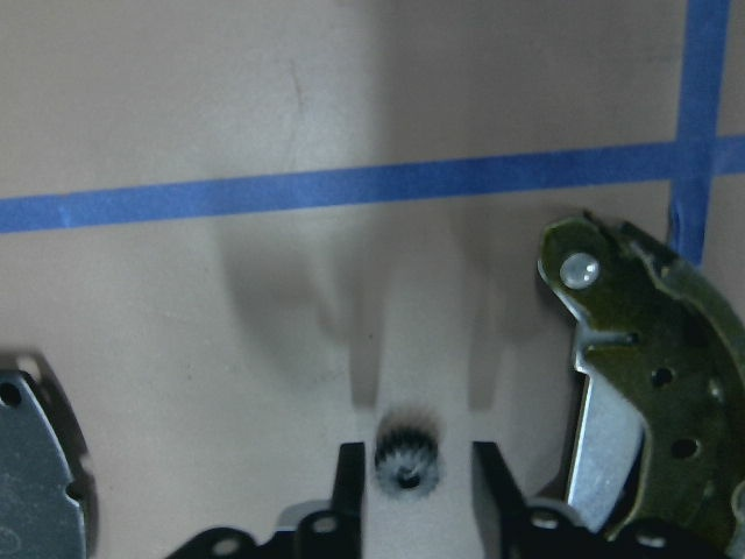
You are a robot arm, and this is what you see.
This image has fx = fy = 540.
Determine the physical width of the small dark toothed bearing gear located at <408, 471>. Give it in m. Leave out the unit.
0.021
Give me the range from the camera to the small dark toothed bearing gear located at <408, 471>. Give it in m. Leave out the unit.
0.175
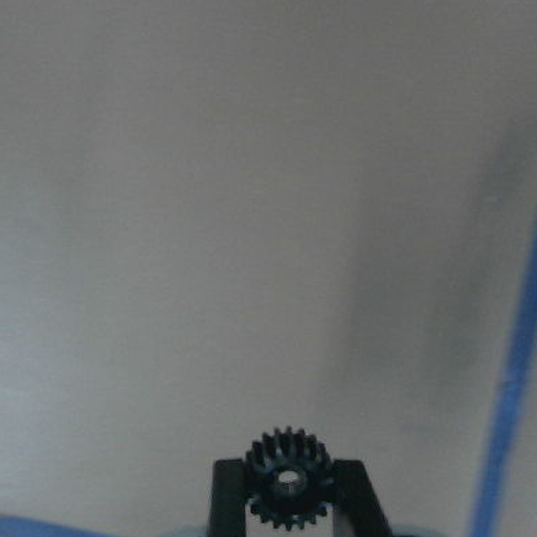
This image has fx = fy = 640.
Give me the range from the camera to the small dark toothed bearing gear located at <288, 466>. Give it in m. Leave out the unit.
0.146
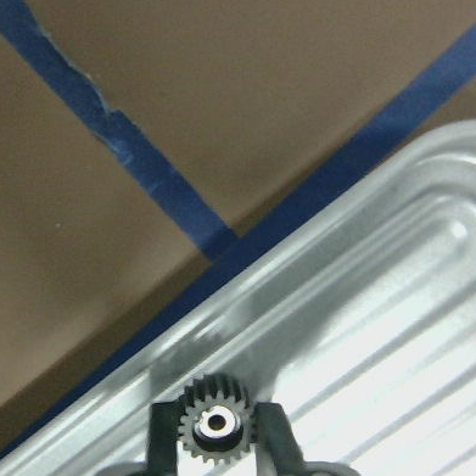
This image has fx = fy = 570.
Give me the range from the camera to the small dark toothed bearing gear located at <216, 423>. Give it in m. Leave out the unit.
0.145
